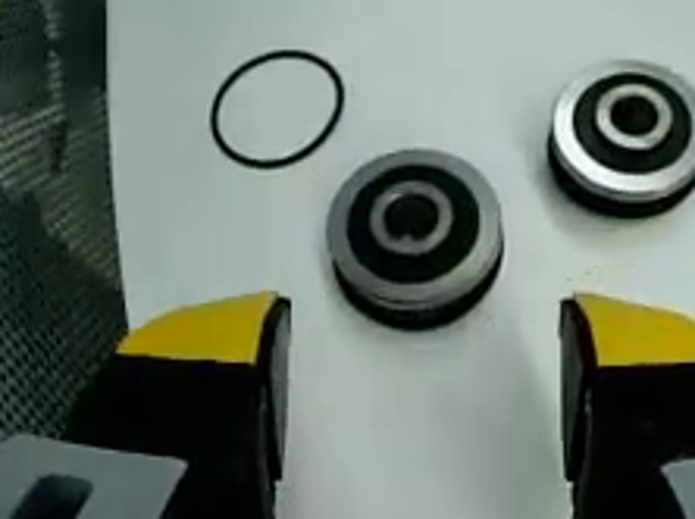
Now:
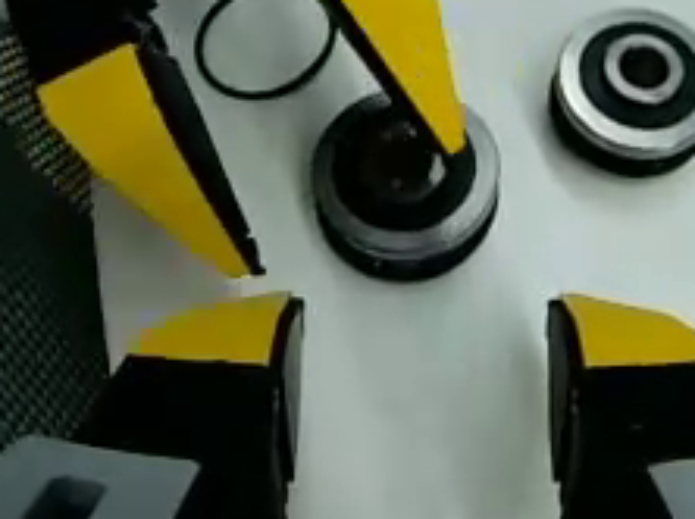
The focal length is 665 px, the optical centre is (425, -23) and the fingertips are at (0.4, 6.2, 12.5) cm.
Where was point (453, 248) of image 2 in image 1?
[462, 296]
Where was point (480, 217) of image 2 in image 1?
[486, 265]
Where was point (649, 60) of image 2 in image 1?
[639, 109]
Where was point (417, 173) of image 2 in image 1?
[426, 227]
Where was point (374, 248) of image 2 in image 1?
[387, 300]
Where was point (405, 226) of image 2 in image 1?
[416, 278]
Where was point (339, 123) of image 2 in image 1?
[350, 184]
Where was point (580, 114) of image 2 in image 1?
[576, 163]
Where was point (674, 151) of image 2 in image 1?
[668, 192]
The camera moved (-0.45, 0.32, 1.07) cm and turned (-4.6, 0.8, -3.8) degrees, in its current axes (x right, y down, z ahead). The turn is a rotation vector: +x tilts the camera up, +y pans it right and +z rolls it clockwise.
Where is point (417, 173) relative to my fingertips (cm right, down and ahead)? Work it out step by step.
Match in image 1: (426, 227)
Lens distortion: too large to triangulate
Depth by eye: about 13.8 cm
Right of the camera = (x - centre x) * depth / focal length = (417 - 425) * 13.8 / 665 = -0.2 cm
Down from the camera = (y - centre y) * depth / focal length = (173 - (-23)) * 13.8 / 665 = 4.1 cm
From the fingertips = (right, down, depth) - fingertips = (-0.2, 4.1, 13.8) - (0.4, 6.2, 12.5) = (-0.6, -2.1, 1.3) cm
Between the fingers? no
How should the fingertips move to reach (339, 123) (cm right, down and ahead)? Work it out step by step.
Match in image 1: (350, 184)
Lens distortion: too large to triangulate
Depth by eye: about 14.9 cm
Right of the camera = (x - centre x) * depth / focal length = (339 - 425) * 14.9 / 665 = -1.9 cm
Down from the camera = (y - centre y) * depth / focal length = (123 - (-23)) * 14.9 / 665 = 3.3 cm
From the fingertips = (right, down, depth) - fingertips = (-1.9, 3.3, 14.9) - (0.4, 6.2, 12.5) = (-2.3, -2.9, 2.4) cm
Between the fingers? no
